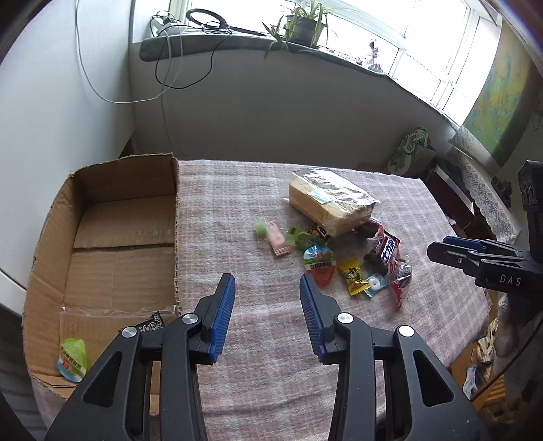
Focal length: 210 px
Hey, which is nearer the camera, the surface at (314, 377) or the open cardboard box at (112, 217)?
surface at (314, 377)
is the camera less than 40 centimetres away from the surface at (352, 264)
yes
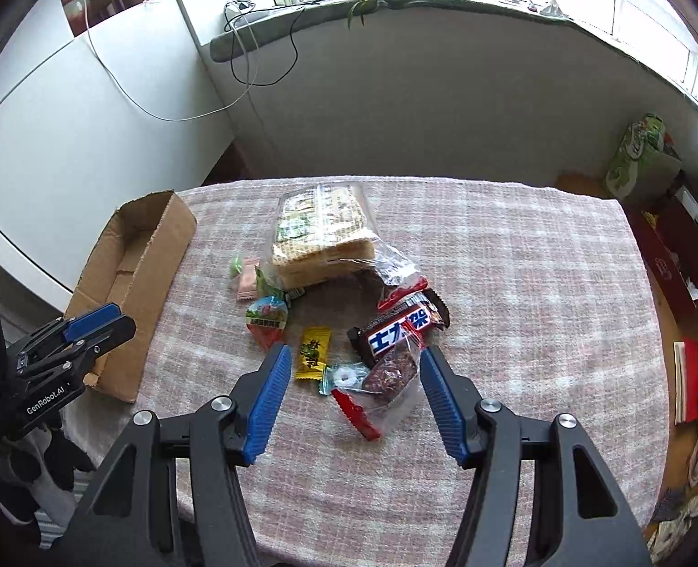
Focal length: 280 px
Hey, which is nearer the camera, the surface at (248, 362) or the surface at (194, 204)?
surface at (248, 362)
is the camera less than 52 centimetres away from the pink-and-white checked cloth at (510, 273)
yes
